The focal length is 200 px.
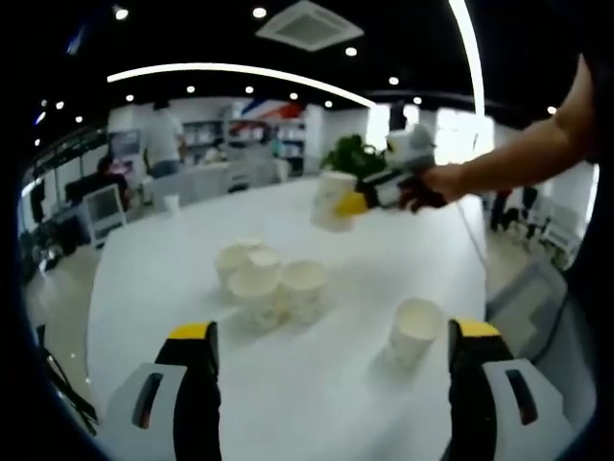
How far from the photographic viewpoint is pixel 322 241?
570 millimetres

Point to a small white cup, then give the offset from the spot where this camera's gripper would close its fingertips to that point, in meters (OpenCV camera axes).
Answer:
(170, 203), offset (-0.661, -0.188, 0.545)

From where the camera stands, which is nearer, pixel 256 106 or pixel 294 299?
pixel 294 299

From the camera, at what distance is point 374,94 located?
4.148 metres

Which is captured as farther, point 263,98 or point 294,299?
point 263,98

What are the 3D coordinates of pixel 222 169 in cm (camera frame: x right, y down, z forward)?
(-58.6, -36.9, 99.1)

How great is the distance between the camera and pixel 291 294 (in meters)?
0.266

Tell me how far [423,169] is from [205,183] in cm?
104.6

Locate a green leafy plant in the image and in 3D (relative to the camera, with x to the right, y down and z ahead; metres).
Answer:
(354, 155), at (0.109, -0.317, 0.759)

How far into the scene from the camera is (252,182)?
5.668 ft

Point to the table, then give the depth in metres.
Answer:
(153,278), 0.348 metres

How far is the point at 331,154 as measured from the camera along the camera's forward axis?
847 mm

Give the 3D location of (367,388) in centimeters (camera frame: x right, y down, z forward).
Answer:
(5.2, 19.3, 20.2)

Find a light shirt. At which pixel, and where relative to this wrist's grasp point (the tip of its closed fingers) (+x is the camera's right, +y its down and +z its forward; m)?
(163,139), offset (-1.753, -1.080, 1.354)

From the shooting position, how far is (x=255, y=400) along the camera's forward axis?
17.6cm

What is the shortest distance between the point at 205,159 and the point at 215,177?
3.957m

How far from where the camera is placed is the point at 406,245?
56.9 cm

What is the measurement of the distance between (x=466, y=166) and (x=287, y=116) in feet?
19.395

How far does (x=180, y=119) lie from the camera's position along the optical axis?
3153mm

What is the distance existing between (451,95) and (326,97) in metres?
3.792

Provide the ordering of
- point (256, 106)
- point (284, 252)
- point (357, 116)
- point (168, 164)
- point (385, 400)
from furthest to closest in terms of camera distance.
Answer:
1. point (357, 116)
2. point (256, 106)
3. point (168, 164)
4. point (284, 252)
5. point (385, 400)

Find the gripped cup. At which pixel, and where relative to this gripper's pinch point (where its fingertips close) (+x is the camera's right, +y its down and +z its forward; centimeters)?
(331, 201), offset (0.9, -10.3, 18.6)
